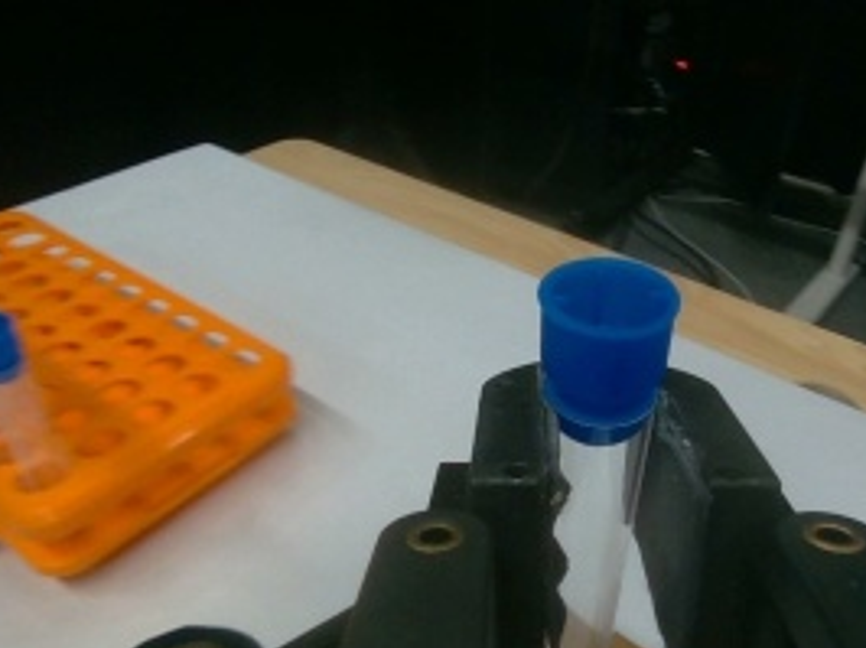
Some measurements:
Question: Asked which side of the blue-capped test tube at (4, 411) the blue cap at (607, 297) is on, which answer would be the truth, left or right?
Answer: right

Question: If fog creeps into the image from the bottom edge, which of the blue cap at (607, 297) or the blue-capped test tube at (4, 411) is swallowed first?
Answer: the blue-capped test tube

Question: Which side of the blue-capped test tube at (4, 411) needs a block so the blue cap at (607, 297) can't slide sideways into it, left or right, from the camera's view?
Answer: right

